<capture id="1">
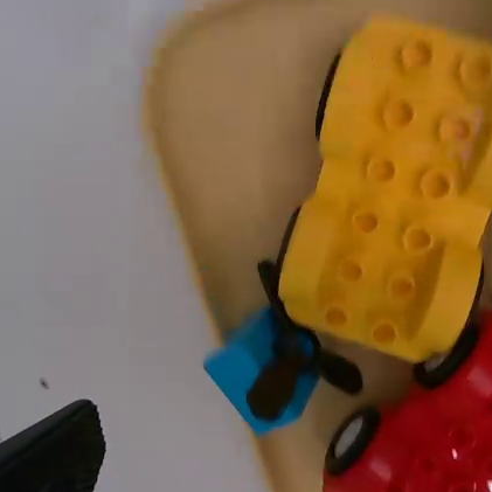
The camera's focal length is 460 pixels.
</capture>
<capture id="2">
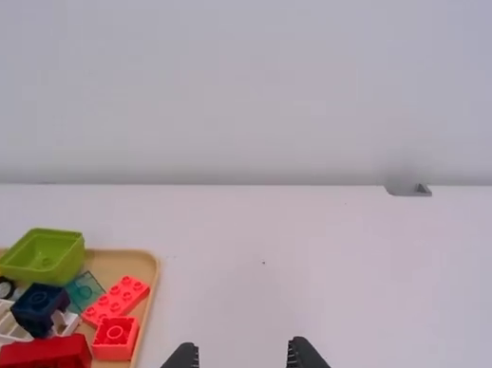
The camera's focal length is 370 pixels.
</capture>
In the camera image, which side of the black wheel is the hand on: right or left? right
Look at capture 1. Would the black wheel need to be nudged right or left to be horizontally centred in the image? left
